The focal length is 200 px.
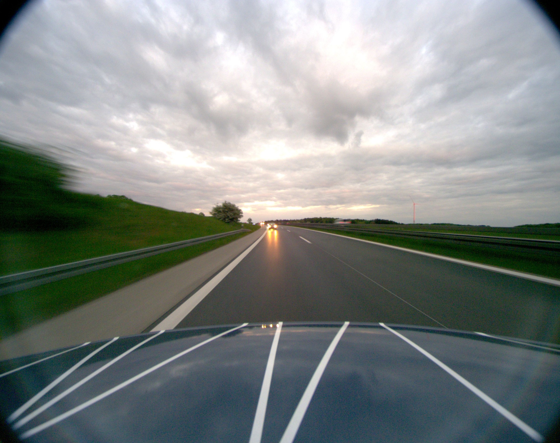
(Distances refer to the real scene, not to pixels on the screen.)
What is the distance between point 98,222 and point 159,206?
12020 mm

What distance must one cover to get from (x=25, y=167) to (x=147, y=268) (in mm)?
9102

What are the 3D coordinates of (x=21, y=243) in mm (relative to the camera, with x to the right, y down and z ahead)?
(-9091, 705, 6874)

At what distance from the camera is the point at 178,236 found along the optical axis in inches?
603

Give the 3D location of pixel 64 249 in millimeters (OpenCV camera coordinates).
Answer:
(-8315, 982, 7551)

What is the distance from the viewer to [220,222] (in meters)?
34.2

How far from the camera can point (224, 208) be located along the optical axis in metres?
38.1

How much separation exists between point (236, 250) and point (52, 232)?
25.5ft

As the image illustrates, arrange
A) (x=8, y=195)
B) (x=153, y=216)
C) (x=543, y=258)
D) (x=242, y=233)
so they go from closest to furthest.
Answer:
(x=543, y=258), (x=8, y=195), (x=153, y=216), (x=242, y=233)

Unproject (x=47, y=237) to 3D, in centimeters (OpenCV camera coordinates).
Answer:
(-953, 56, 803)

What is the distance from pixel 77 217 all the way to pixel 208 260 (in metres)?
6.81

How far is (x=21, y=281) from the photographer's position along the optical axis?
13.0ft

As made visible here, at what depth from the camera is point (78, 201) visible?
448 inches

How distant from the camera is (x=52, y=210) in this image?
8.41 metres

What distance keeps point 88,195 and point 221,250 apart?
36.2 ft

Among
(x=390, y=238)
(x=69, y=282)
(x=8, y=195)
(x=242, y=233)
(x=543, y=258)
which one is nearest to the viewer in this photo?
(x=69, y=282)

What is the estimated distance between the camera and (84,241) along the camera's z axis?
29.2 feet

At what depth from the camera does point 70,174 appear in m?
11.7

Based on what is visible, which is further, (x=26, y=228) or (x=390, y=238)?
(x=390, y=238)

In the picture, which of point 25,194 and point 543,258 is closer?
point 543,258

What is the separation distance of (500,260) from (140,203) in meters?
25.9

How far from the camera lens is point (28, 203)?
7.80 m

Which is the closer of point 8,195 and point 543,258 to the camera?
point 543,258
